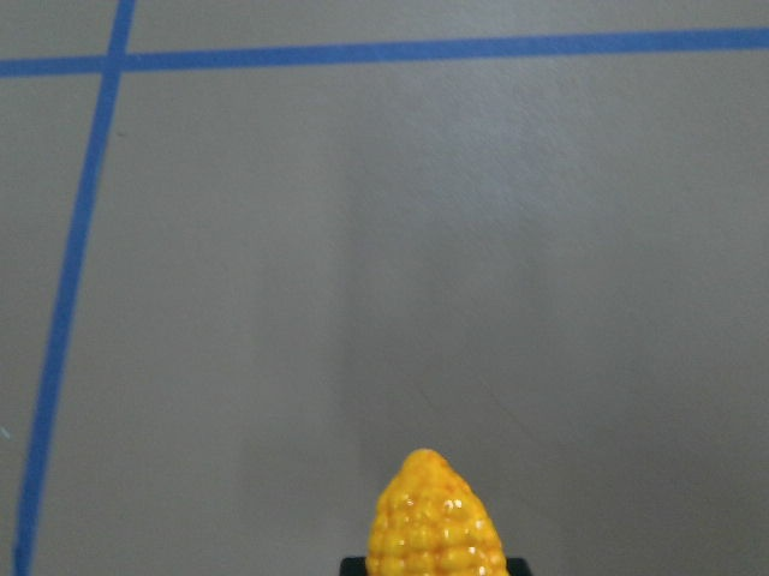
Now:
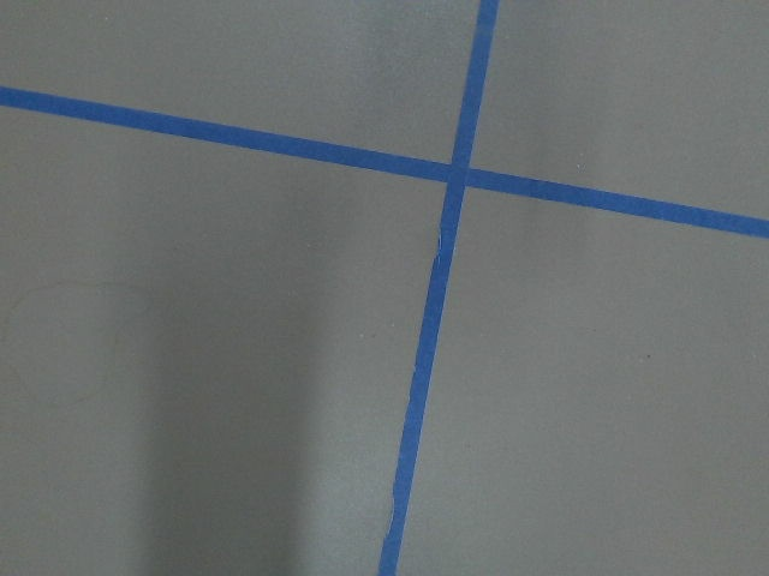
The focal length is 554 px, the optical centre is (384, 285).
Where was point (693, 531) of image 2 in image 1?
out of view
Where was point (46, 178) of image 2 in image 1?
[487, 126]
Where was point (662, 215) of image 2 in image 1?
out of view
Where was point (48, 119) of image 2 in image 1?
[481, 62]
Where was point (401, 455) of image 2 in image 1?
out of view
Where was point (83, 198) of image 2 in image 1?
[539, 141]
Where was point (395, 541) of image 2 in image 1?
out of view
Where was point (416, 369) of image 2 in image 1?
out of view
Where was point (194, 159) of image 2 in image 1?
[674, 73]
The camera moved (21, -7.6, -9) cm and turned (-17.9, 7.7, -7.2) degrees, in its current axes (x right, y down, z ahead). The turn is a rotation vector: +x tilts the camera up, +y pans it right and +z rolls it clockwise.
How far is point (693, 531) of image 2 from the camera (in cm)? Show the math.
In image 1: out of view, so can't triangulate
Depth ≈ 31.9 cm
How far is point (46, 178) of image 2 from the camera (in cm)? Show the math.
In image 1: (487, 126)
Lens distortion: small
Corrected for the turn = (487, 126) rotated by (17.9, -7.7, 7.2) degrees = (454, -69)
Disparity in x = 454 − 46 = 408 px
Pixels from centre = 454 − 384 = 70 px
Depth = (focal length × move right − pixels from centre × move ahead) ÷ disparity = (554 × 21 − 70 × (-9)) ÷ 408 = (11634 − (-630)) ÷ 408 = 12264 ÷ 408 = 30.1 cm
